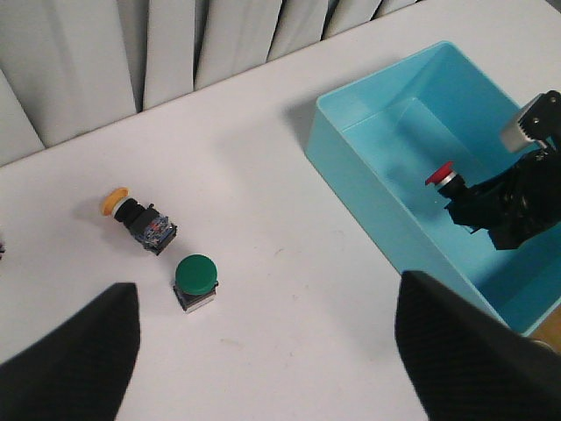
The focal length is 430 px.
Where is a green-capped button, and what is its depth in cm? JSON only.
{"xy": [195, 272], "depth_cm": 40.1}
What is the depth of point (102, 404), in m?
0.087
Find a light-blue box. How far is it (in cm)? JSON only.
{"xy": [427, 111], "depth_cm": 65.3}
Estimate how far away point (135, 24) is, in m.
0.454
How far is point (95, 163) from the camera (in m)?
0.522
